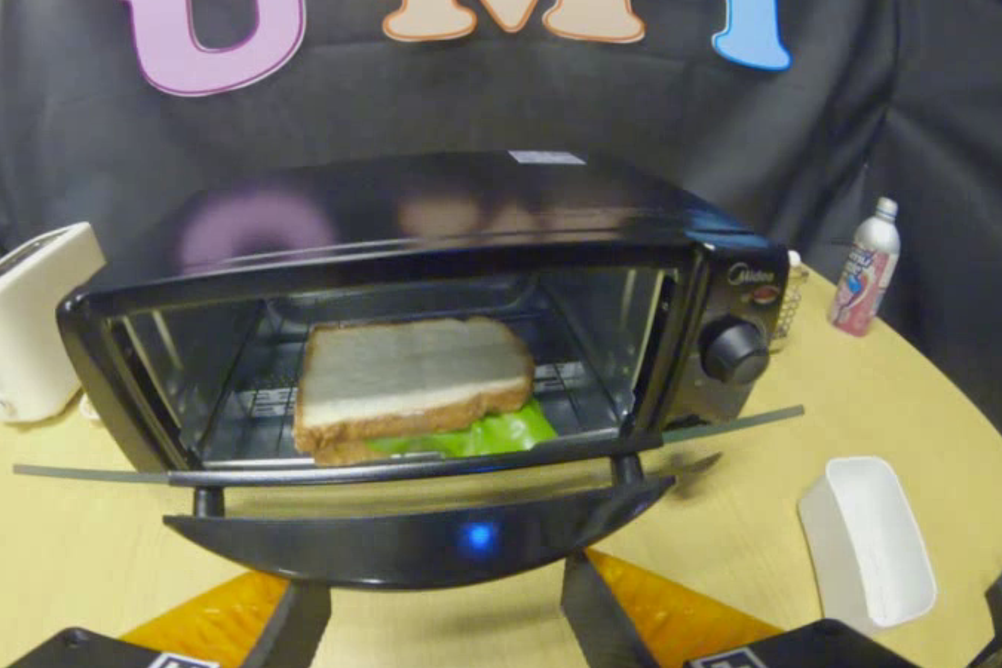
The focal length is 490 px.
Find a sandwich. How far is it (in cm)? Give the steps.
Pixel: (416, 386)
Edges: (297, 397), (531, 381)
Span in the image = √((531 - 297)² + (397 - 381)²) = 235 px
True span ≈ 11.1 cm
Depth = focal length · true span / span in the image = 490 · 11.1 / 235 = 23.1 cm
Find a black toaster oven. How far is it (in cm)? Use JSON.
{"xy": [547, 242], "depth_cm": 17.2}
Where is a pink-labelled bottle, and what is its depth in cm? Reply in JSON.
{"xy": [864, 267], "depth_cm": 41.8}
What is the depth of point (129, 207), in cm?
56.6
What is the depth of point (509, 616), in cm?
22.7
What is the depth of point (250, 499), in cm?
27.0
